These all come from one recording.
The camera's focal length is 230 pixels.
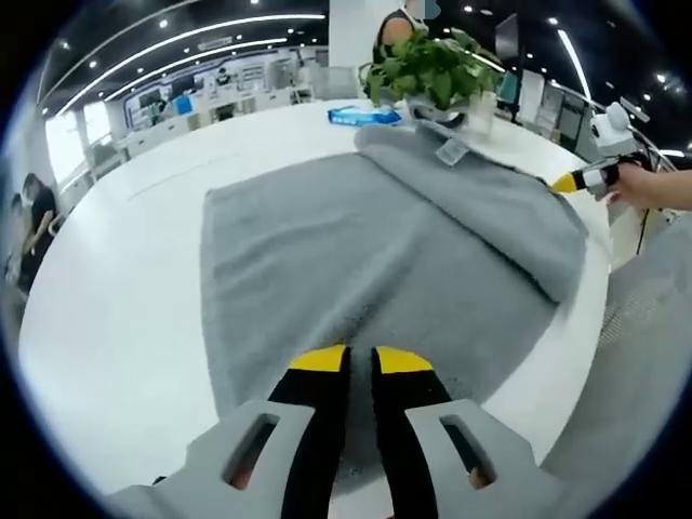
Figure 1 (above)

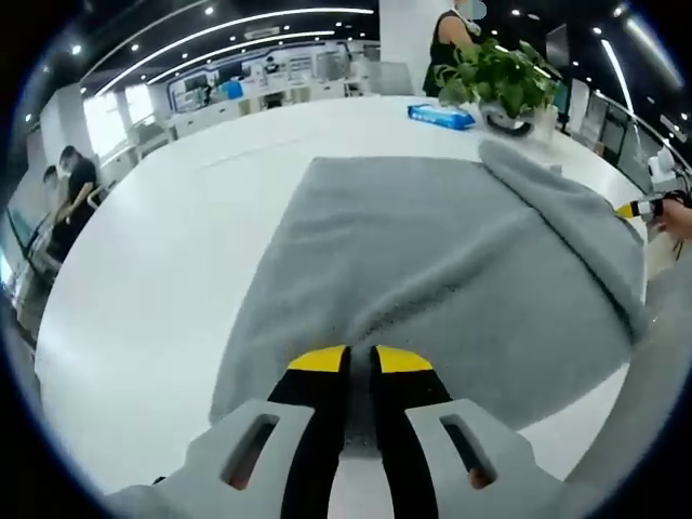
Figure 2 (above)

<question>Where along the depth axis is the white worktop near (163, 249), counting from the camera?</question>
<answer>7.7in</answer>
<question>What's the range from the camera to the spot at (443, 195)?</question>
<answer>8.9in</answer>
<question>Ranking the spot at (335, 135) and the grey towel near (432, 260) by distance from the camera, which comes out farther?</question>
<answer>the spot at (335, 135)</answer>
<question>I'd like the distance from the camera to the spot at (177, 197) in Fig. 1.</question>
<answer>10.3in</answer>
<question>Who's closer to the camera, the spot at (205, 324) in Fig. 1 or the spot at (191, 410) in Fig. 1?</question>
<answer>the spot at (191, 410) in Fig. 1</answer>
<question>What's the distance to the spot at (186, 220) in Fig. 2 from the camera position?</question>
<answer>9.1in</answer>
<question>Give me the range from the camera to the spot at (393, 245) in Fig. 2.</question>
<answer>6.9in</answer>
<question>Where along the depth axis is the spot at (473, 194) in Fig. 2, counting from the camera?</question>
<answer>9.1in</answer>
